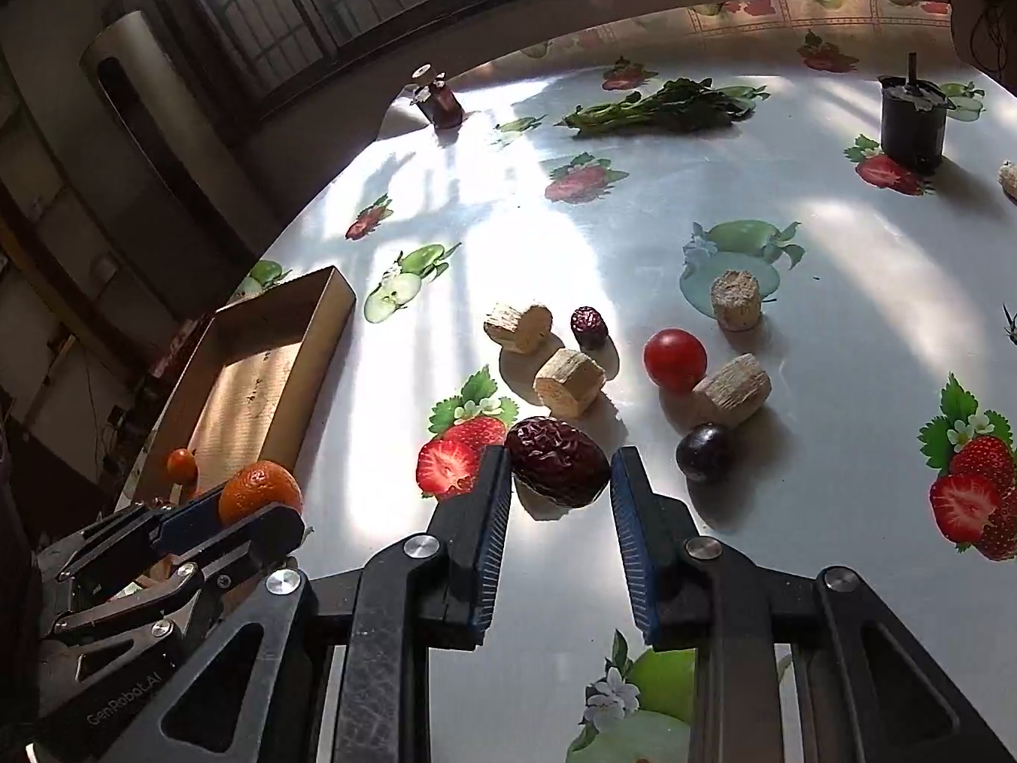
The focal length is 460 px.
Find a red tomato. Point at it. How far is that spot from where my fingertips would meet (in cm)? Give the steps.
Where the fingertips would meet: at (559, 466), depth ≈ 12.9 cm
Red tomato: at (674, 358), depth ≈ 21.2 cm
Ahead = object depth - fingertip depth = 21.2 - 12.9 = 8.3 cm
Right of the fingertips ≈ 5.5 cm
Down from the fingertips ≈ -2.7 cm
Distance = √(ahead² + right² + down²) = √(8.3² + 5.5² + (-2.7)²) = 10.3 cm
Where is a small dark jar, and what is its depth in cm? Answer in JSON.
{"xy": [443, 102], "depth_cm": 62.4}
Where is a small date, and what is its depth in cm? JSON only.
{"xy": [590, 326], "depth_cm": 25.1}
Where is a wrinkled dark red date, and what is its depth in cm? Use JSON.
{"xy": [557, 471], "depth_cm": 11.6}
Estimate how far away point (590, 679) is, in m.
0.150
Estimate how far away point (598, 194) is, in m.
0.363
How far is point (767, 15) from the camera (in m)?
0.434
